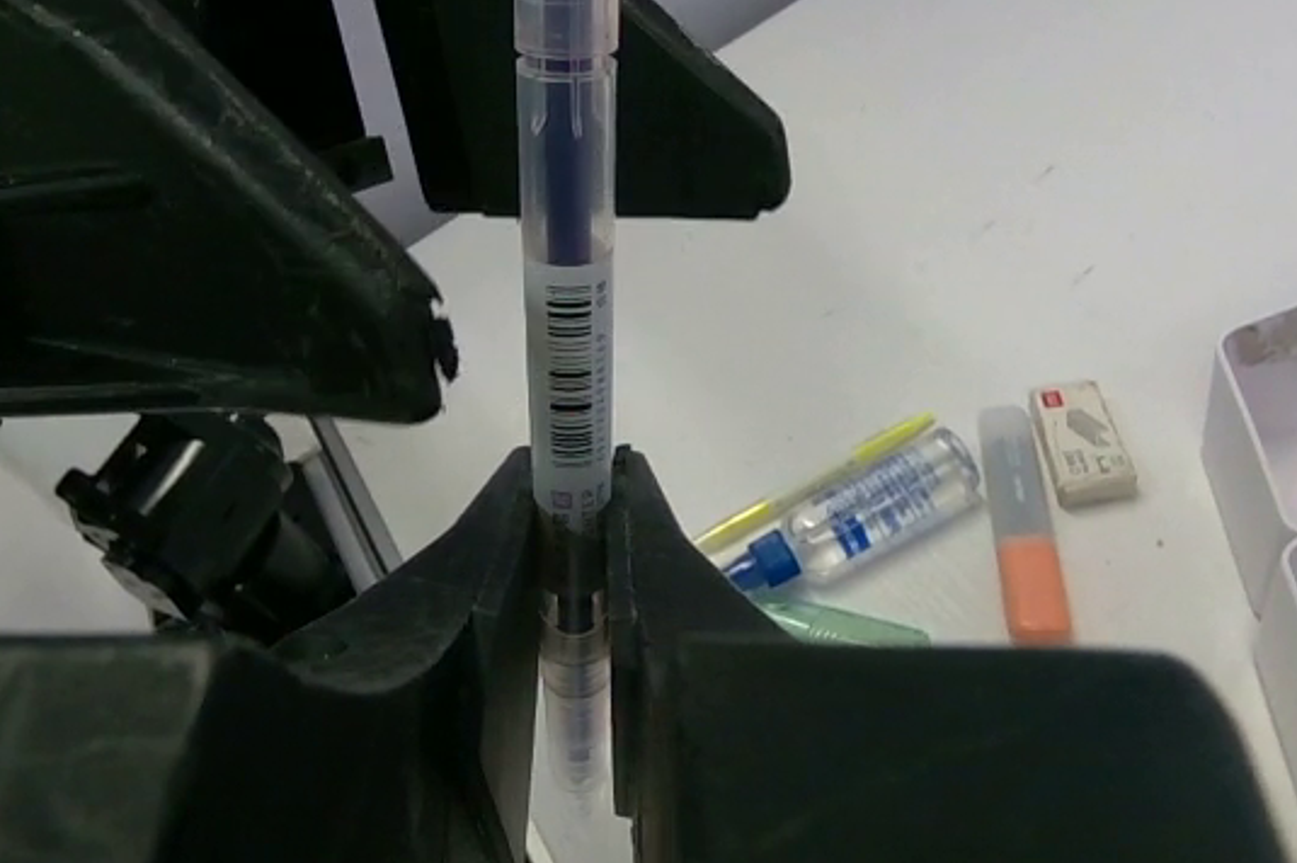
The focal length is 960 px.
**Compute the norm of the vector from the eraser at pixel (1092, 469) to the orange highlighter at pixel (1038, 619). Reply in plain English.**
The estimated distance from the orange highlighter at pixel (1038, 619) to the eraser at pixel (1092, 469) is 7.7 cm.

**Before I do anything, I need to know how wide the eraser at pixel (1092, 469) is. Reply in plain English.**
Side to side, the width of the eraser at pixel (1092, 469) is about 3.2 cm.

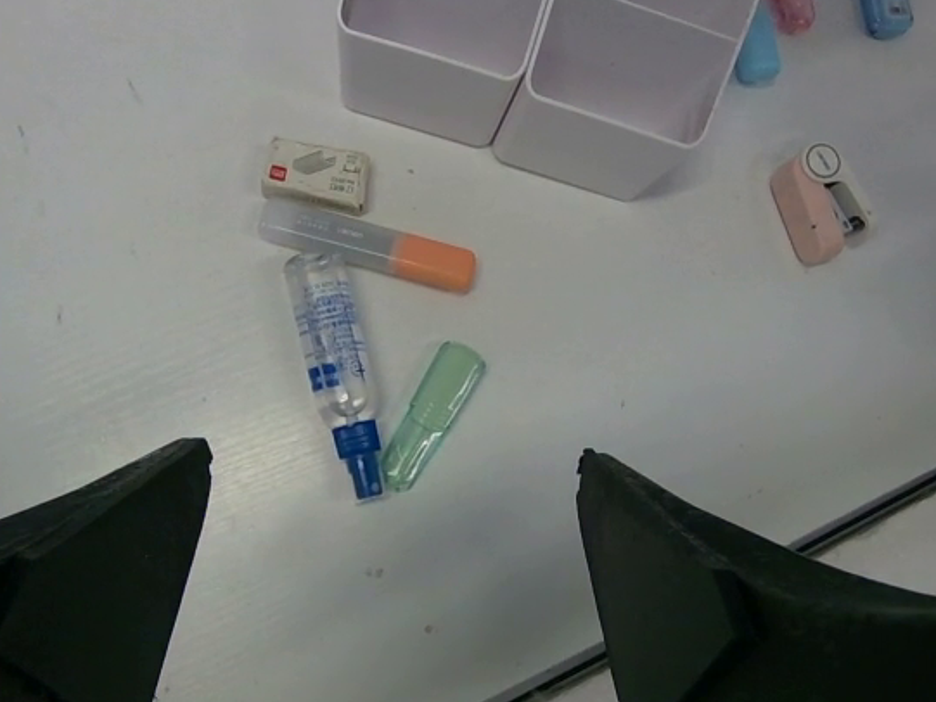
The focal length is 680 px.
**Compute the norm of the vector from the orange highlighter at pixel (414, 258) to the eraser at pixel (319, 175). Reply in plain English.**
The estimated distance from the eraser at pixel (319, 175) to the orange highlighter at pixel (414, 258) is 6.8 cm.

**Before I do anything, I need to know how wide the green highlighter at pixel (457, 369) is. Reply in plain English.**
Side to side, the width of the green highlighter at pixel (457, 369) is about 2.3 cm.

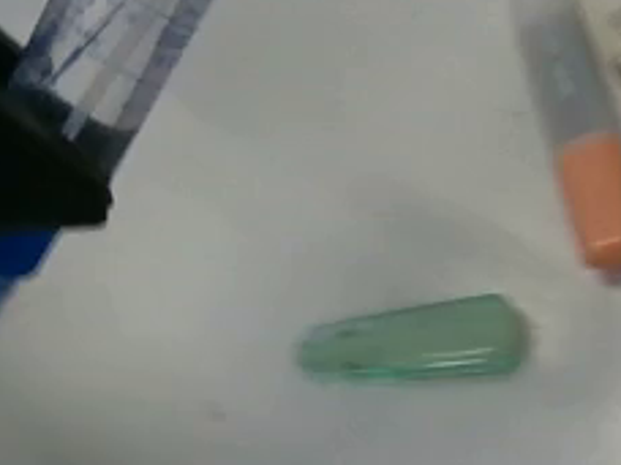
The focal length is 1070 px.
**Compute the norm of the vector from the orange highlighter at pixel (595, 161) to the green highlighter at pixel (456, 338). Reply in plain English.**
The estimated distance from the green highlighter at pixel (456, 338) to the orange highlighter at pixel (595, 161) is 7.5 cm.

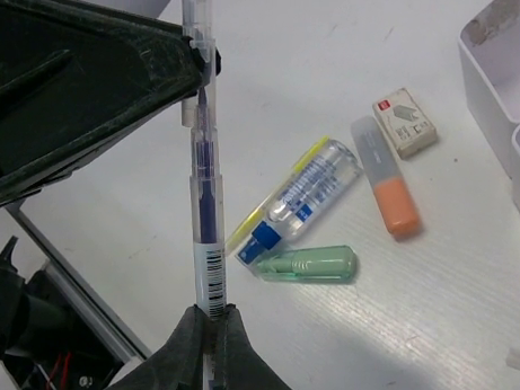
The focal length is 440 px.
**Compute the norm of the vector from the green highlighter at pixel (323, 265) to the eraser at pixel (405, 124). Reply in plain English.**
The estimated distance from the eraser at pixel (405, 124) to the green highlighter at pixel (323, 265) is 13.3 cm.

